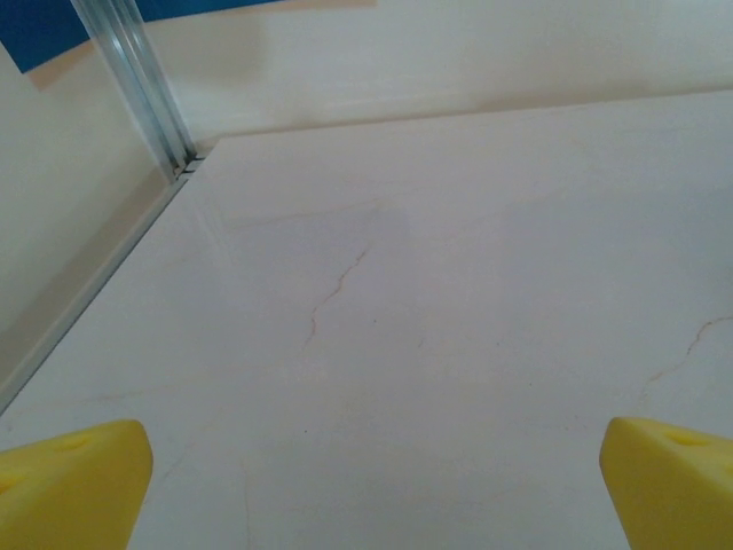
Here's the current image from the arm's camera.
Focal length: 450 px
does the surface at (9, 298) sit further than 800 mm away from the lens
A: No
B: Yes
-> A
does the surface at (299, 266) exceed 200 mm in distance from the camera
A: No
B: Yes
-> B
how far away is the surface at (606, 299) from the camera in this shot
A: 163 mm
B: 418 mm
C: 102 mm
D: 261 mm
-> D
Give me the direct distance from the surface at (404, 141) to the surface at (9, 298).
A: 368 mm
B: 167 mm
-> A
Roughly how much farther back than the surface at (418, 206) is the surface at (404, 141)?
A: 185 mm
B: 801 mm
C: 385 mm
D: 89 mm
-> D
